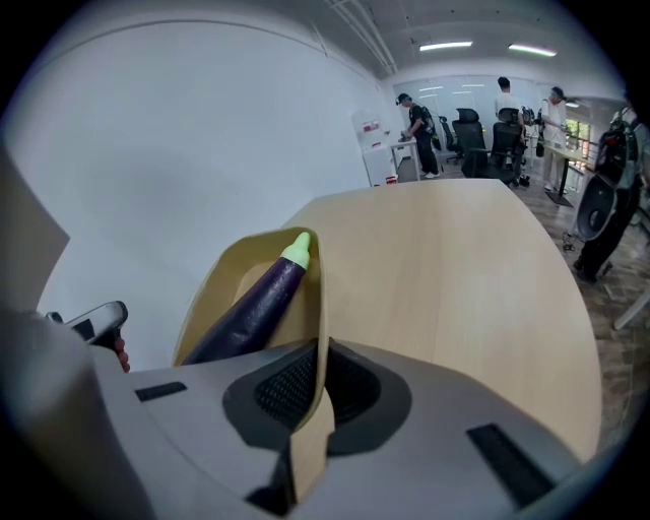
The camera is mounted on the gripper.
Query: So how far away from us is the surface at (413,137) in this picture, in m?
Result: 2.050 m
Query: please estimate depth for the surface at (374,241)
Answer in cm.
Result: 39.3 cm
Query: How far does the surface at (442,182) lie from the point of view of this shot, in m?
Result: 0.512 m
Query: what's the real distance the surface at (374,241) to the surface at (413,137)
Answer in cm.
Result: 303.3 cm
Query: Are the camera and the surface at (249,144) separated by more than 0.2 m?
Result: yes
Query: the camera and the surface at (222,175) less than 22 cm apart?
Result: no
